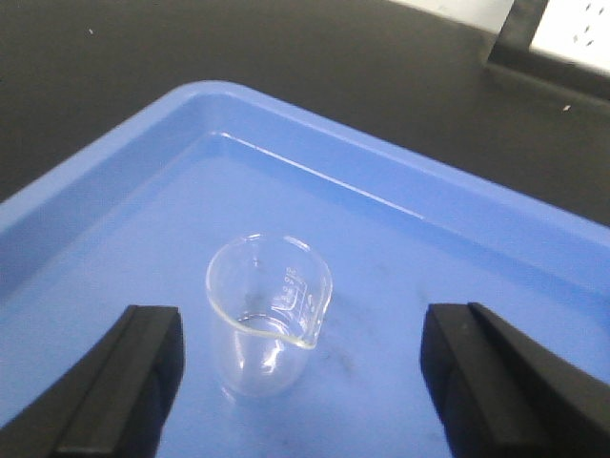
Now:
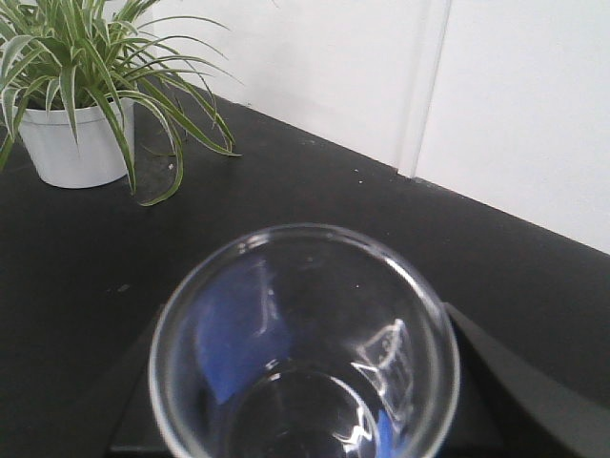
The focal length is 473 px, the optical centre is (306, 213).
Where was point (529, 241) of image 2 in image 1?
out of view
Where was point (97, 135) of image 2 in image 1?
out of view
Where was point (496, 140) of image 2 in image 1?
out of view
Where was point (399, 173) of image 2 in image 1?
out of view
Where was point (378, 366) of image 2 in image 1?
moved
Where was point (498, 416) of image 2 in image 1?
on the gripper
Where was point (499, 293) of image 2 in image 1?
[271, 39]
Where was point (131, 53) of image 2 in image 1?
out of view
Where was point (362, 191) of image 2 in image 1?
out of view
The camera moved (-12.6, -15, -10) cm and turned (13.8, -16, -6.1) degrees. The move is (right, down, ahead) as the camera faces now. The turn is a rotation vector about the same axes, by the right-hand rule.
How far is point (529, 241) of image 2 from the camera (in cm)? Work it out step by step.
In image 1: out of view, so can't triangulate
Depth by eye: about 68.7 cm
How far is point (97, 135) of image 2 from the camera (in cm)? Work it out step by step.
In image 1: out of view, so can't triangulate
Depth by eye: about 67.9 cm
